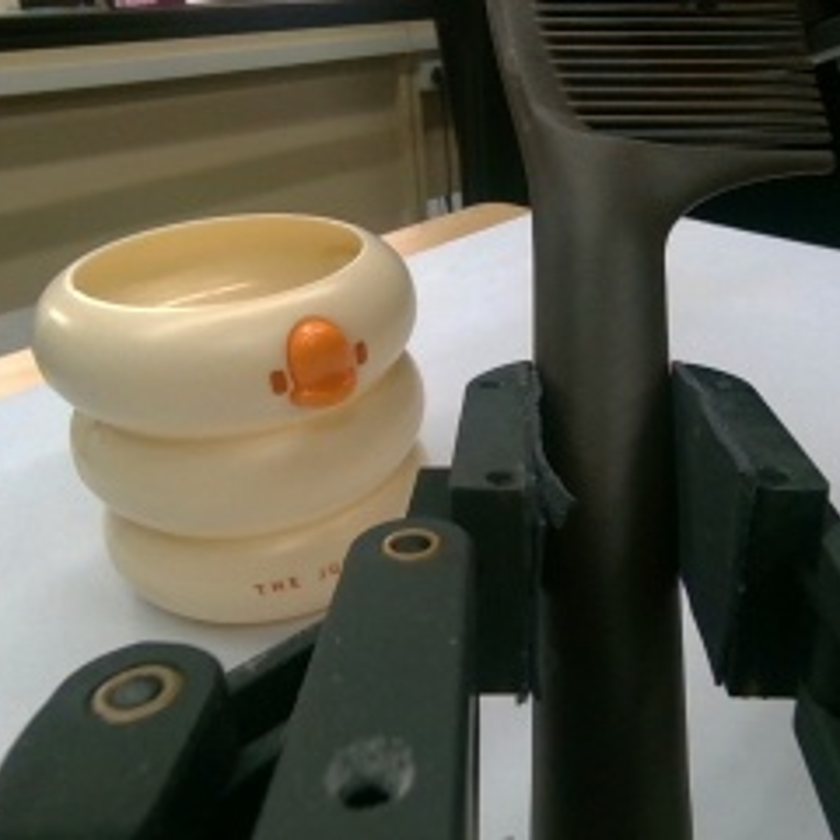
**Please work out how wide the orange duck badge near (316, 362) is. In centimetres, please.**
About 1.6 centimetres.

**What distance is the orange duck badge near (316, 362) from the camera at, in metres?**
About 0.180 metres.

